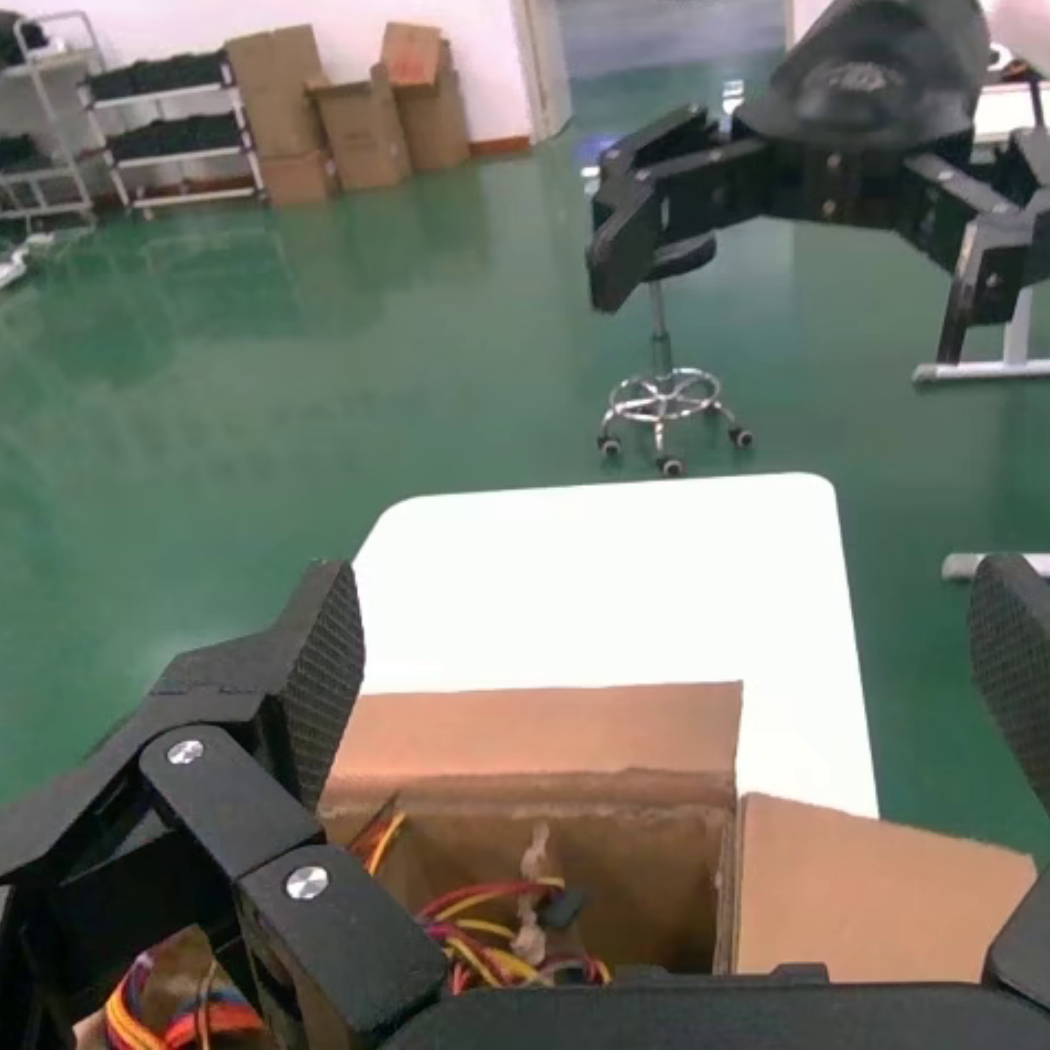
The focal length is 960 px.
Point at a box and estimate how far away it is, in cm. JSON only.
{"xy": [356, 102], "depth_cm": 485.7}
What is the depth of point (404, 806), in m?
0.470
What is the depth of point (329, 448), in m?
2.879
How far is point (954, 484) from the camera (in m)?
2.231
